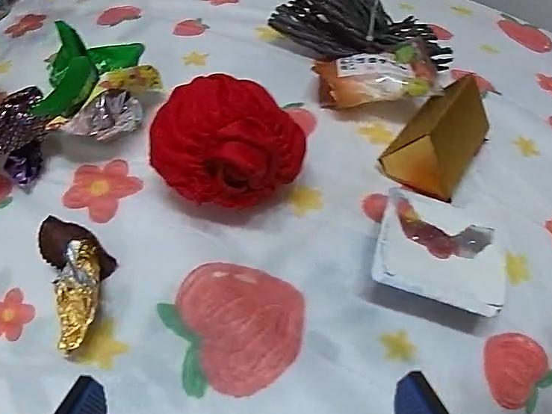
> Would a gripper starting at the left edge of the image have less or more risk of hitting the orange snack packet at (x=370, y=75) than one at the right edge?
less
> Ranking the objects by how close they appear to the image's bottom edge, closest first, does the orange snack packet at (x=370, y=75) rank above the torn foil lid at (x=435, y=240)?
no
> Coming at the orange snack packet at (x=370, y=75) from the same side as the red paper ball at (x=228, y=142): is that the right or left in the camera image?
left
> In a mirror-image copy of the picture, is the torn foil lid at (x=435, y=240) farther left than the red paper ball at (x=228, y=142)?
yes
